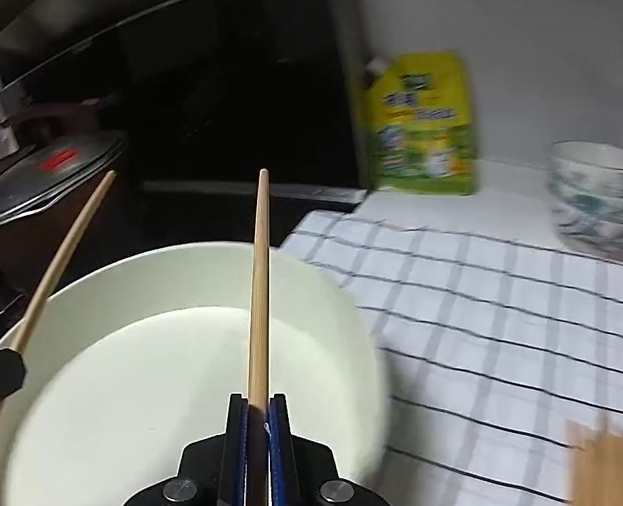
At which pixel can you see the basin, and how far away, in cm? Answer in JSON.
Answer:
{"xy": [131, 367], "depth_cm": 29.0}

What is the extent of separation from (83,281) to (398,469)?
0.28m

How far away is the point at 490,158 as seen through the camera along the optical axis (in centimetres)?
48.4

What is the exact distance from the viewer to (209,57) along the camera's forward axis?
49.7 centimetres

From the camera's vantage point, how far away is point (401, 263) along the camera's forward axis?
1.257 feet

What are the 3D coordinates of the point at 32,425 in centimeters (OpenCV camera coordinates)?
(-21.5, 12.8, 24.8)

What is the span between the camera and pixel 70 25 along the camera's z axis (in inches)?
21.89

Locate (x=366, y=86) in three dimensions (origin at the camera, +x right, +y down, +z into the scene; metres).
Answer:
(0.073, -0.209, 0.490)

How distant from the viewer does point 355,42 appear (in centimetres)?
44.8

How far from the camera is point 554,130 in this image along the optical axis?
16.69 inches

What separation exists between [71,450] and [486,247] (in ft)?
1.27

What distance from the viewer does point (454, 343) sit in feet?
0.99

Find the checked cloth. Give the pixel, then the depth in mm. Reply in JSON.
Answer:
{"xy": [523, 313], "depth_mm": 313}

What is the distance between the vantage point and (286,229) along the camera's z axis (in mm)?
487

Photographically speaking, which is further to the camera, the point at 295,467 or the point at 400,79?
the point at 400,79

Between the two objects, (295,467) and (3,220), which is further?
(3,220)

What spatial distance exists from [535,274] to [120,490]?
37.0 cm

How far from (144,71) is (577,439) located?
67.1cm

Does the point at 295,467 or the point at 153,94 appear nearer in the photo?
the point at 295,467
